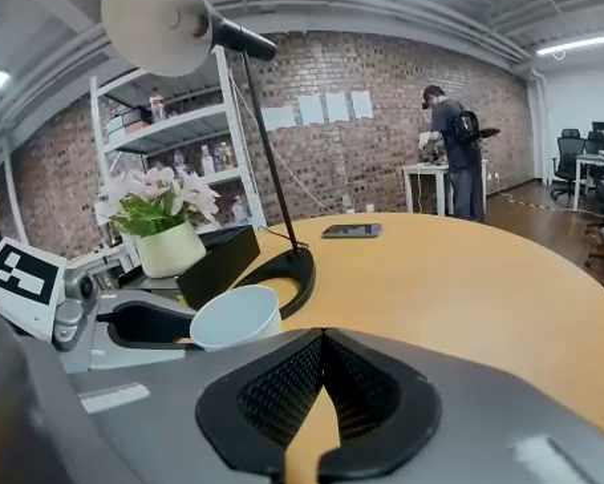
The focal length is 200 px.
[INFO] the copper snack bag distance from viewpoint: Can't see any copper snack bag.
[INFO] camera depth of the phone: 48.2 cm.
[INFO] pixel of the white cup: (234, 318)
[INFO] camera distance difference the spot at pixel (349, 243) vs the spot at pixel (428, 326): 25.2 cm.
